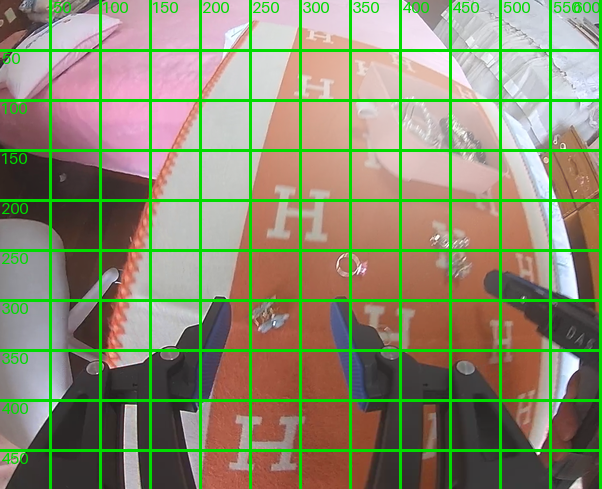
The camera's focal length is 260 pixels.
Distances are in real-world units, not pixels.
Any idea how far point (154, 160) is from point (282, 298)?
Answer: Approximately 54 centimeters.
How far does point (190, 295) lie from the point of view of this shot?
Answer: Approximately 16 centimeters.
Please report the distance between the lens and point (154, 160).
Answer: Approximately 53 centimeters.
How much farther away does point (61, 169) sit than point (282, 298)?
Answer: Approximately 59 centimeters.
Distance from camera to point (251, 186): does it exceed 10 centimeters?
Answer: Yes.
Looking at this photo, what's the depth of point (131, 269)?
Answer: Approximately 16 centimeters.
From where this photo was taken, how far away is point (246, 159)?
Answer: Approximately 21 centimeters.
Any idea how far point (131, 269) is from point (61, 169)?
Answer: Approximately 117 centimeters.
